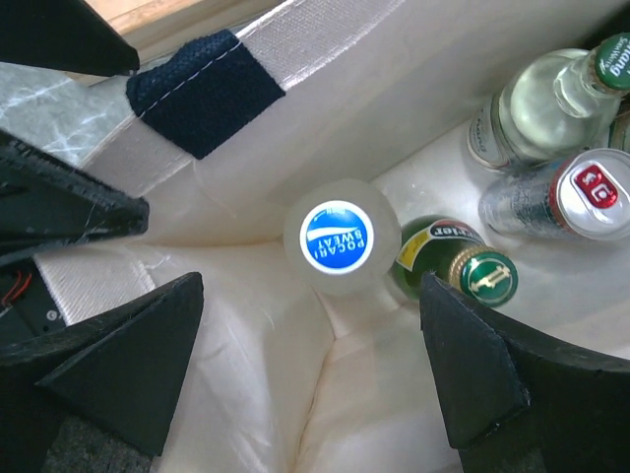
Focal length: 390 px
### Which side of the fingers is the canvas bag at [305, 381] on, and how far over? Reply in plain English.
0.4cm to the left to line up with the canvas bag.

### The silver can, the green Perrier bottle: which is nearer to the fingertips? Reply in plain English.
The green Perrier bottle is the nearer one.

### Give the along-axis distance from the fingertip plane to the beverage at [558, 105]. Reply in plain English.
11.2cm.

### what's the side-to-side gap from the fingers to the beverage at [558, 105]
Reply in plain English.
Just about 13.6cm to the right.

